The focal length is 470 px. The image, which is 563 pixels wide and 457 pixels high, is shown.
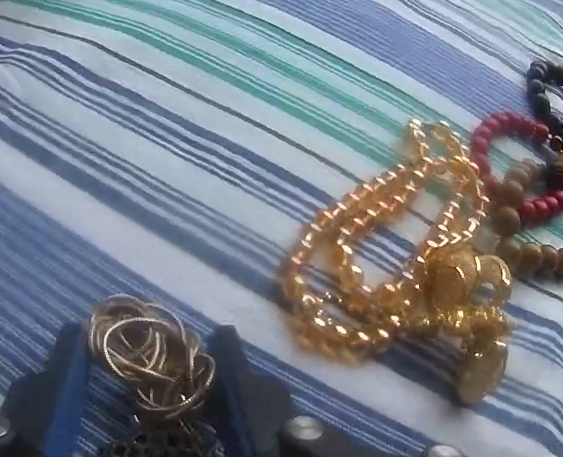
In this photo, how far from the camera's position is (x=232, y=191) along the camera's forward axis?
6.19 inches

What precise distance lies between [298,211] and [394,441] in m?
0.081

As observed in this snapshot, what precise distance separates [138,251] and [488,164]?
14.5cm

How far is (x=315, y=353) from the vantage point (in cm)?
13.5

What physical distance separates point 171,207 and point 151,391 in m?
0.061

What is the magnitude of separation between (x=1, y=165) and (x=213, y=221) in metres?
0.076

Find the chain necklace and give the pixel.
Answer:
(150, 361)

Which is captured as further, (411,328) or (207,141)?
(207,141)

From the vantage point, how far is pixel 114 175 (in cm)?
14.9

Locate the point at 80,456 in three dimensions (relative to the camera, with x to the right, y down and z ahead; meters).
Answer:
(-0.048, 0.060, 0.104)

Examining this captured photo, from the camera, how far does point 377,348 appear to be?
0.138 m

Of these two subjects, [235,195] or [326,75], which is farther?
[326,75]

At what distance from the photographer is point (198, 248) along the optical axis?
0.470ft

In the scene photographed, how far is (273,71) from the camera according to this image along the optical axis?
0.194 m

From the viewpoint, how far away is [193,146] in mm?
163

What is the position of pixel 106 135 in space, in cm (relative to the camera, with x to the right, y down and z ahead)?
(-6.1, -3.3, 15.7)

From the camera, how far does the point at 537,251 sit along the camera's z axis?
6.58 inches

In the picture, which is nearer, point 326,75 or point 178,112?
point 178,112
